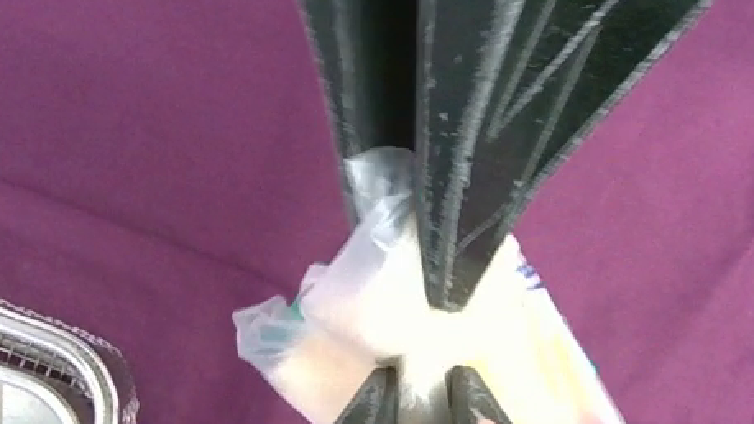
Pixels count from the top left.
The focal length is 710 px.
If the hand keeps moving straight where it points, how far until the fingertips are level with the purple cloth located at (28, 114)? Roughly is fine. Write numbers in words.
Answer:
Fourteen centimetres
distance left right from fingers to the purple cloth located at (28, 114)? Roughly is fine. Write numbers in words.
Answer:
Left fifteen centimetres
